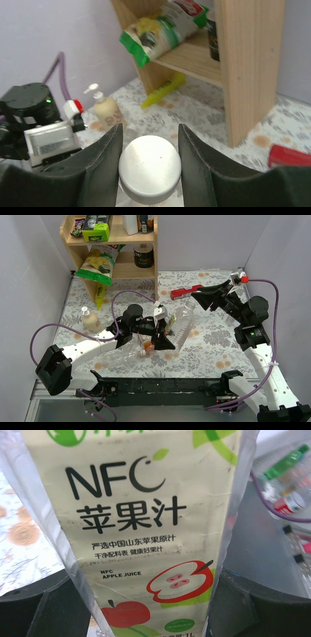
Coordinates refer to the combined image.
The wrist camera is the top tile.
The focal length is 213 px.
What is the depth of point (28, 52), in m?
0.720
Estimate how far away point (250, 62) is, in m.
0.450
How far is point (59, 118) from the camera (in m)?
0.317
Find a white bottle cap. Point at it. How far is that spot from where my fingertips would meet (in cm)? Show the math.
Where the fingertips would meet: pixel (151, 129), depth ≈ 14.9 cm
White bottle cap: pixel (150, 168), depth ≈ 12.3 cm
Forward = object depth - fingertip depth = 12.3 - 14.9 = -2.6 cm
Right of the fingertips ≈ 0.0 cm
Down from the fingertips ≈ 2.0 cm
Straight-line distance = √(forward² + right² + down²) = √((-2.6)² + 0.0² + 2.0²) = 3.3 cm
